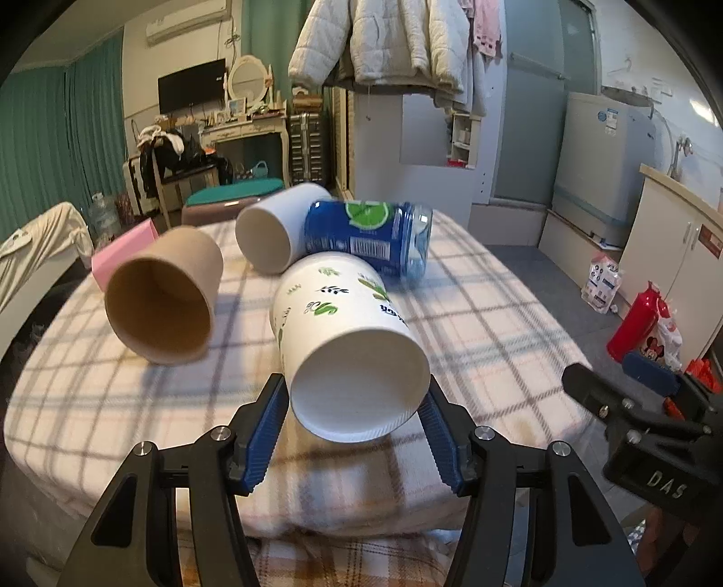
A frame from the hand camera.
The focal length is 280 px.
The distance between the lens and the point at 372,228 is 22.5 centimeters.
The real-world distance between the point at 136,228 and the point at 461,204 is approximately 137.4 centimeters.
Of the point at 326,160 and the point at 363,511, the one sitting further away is the point at 326,160.
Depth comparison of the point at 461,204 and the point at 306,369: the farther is the point at 461,204.
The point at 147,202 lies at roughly 200.2 centimeters from the camera.
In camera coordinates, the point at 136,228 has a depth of 25.4 centimeters.
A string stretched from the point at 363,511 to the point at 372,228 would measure 20.2 centimeters.
